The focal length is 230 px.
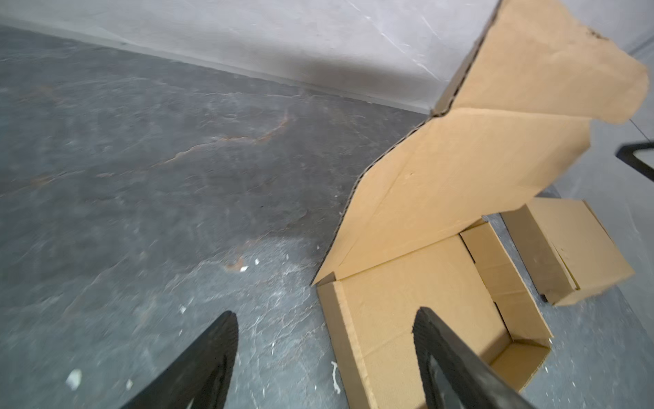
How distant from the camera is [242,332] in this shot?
220 mm

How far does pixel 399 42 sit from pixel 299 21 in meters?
0.180

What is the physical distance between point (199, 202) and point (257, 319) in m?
0.129

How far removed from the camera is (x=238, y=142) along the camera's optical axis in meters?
0.297

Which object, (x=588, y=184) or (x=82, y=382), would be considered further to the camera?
(x=588, y=184)

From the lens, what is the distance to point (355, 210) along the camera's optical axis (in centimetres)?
14.6

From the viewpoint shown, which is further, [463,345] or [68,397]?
[68,397]

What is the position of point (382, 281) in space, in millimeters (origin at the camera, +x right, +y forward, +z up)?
(71, 302, -91)

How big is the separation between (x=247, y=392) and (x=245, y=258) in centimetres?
10.7

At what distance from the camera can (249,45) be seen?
342 mm

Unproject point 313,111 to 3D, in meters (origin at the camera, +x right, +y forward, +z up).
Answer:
(-0.023, 0.373, 0.143)

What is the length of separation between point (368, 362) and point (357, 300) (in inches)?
2.27

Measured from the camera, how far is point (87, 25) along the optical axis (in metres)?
0.278

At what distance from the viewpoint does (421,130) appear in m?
0.113

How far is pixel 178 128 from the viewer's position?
271mm

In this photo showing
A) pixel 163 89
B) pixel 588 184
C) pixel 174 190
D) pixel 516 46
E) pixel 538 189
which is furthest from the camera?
pixel 588 184

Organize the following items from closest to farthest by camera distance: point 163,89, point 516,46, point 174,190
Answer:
point 516,46, point 174,190, point 163,89

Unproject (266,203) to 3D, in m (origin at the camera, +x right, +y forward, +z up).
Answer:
(-0.073, 0.280, 0.001)

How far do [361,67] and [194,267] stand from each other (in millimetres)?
403

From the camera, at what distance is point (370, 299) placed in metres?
0.285

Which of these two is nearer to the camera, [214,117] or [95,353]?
[95,353]

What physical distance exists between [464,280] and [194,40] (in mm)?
519

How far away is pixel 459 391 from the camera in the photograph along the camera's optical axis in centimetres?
6.1
